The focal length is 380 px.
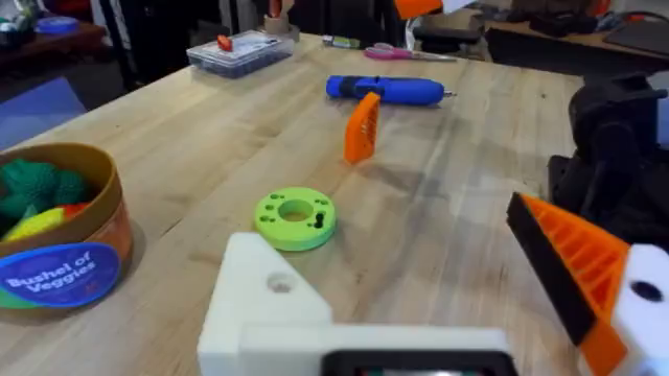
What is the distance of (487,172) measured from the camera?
0.518 meters

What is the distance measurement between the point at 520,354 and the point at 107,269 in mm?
351

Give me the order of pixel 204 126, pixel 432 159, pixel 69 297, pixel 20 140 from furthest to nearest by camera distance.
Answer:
1. pixel 20 140
2. pixel 204 126
3. pixel 432 159
4. pixel 69 297

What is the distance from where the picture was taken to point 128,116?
0.617 m

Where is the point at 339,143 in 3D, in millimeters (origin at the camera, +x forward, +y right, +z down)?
(570, 12, -72)

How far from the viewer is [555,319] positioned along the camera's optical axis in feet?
1.105

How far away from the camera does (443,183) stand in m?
0.497

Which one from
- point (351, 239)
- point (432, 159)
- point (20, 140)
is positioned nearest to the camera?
point (351, 239)

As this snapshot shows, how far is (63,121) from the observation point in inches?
57.07

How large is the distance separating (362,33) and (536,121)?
1.235 m

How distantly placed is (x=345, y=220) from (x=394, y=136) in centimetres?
21.8

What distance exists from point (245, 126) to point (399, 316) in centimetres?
39.5

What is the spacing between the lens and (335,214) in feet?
1.347

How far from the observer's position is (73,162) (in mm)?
362

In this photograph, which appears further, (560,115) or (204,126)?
(560,115)

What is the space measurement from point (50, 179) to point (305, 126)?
1.170 ft

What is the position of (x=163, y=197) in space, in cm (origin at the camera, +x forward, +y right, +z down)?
(45.4, -20.0, 0.7)

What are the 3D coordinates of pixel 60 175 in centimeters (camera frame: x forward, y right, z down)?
(34.1, -24.3, -1.4)

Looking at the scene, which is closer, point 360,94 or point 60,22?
point 360,94

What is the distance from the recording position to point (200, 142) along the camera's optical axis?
55.8 centimetres

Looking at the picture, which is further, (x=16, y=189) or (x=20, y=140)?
(x=20, y=140)

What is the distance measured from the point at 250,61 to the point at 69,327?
0.589 m

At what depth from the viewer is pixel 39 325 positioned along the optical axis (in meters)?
0.316
